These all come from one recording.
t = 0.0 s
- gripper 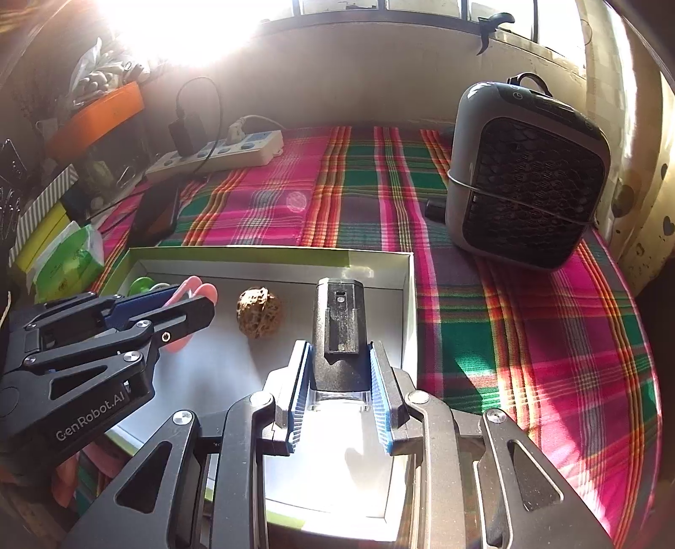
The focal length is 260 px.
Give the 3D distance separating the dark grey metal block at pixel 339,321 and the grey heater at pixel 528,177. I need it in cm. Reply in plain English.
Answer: The segment joining the dark grey metal block at pixel 339,321 and the grey heater at pixel 528,177 has a length of 14.2 centimeters.
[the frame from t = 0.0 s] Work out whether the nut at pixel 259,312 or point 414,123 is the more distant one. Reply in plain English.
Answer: Out of the nut at pixel 259,312 and point 414,123, the one further from the camera is point 414,123.
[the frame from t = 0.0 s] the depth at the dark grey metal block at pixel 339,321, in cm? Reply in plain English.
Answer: The dark grey metal block at pixel 339,321 lies at roughly 11.7 centimeters from the camera.
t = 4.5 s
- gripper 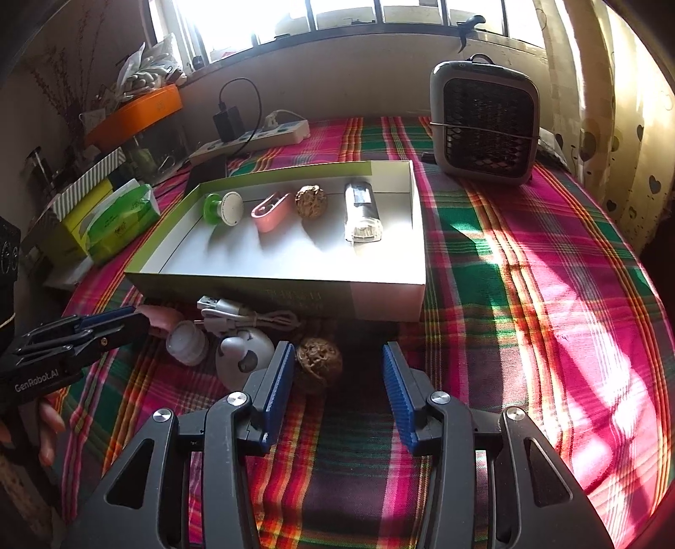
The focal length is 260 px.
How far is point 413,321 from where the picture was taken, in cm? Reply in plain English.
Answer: The distance from the camera to point 413,321 is 14.6 centimeters.
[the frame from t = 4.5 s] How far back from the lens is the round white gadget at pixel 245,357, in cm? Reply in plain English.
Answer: The distance from the camera to the round white gadget at pixel 245,357 is 12.9 centimeters.
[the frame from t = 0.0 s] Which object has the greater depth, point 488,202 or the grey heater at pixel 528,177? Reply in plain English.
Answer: For point 488,202 versus the grey heater at pixel 528,177, the deeper object is point 488,202.
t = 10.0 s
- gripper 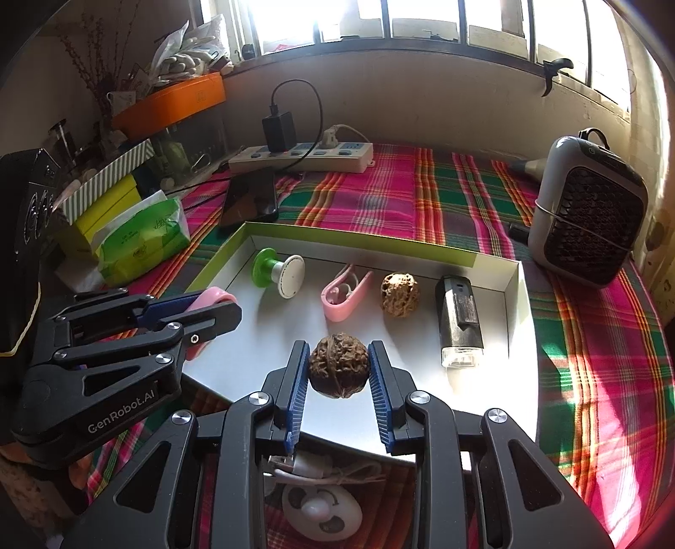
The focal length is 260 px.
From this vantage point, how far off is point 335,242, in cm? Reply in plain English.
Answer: Point 335,242 has a depth from the camera of 21.2 centimeters.
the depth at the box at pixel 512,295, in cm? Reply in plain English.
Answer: The camera sees the box at pixel 512,295 at a depth of 16.5 centimeters.
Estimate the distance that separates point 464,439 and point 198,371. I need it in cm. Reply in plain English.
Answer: The real-world distance between point 464,439 and point 198,371 is approximately 17.9 centimeters.
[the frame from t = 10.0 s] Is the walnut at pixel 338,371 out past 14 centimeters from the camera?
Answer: no
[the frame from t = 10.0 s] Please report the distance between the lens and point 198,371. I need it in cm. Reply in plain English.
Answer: The camera is separated from point 198,371 by 16.9 centimeters.
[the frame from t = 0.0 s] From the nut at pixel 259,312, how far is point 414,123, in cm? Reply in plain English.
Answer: In the real scene, the nut at pixel 259,312 and point 414,123 are separated by 42.3 centimeters, point to point.
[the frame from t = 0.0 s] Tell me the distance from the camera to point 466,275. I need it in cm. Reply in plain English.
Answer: Point 466,275 appears at a camera distance of 17.7 centimeters.
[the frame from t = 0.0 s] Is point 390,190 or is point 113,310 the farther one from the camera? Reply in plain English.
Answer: Checking point 390,190 against point 113,310, the farther from the camera turns out to be point 390,190.
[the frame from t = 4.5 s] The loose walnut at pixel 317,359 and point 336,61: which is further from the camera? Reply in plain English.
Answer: In terms of distance to the camera, between the loose walnut at pixel 317,359 and point 336,61 the larger belongs to point 336,61.
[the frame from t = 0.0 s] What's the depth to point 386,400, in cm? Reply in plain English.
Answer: The scene depth at point 386,400 is 7.8 centimeters.
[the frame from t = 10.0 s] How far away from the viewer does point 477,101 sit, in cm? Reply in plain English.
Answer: Seen from the camera, point 477,101 lies at a depth of 33.6 centimeters.
